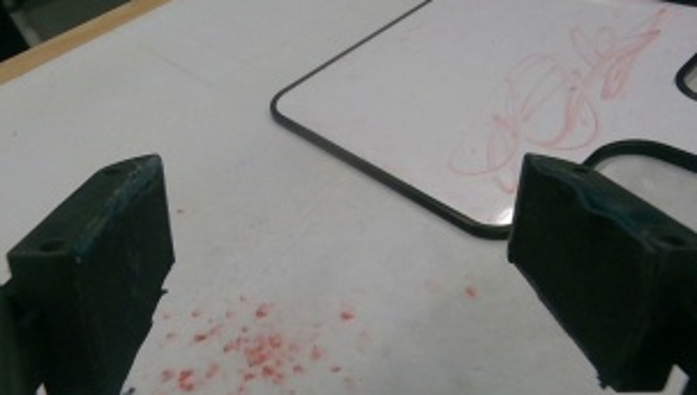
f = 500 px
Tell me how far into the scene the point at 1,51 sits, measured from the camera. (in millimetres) 1386 millimetres.
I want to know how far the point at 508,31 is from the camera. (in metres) 0.300 metres.
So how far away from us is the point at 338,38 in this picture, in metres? 0.332 metres.
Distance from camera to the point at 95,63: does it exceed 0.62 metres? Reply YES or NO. NO.
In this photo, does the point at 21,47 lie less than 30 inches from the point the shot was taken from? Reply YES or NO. NO.
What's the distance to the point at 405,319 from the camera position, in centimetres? 17.6 centimetres.
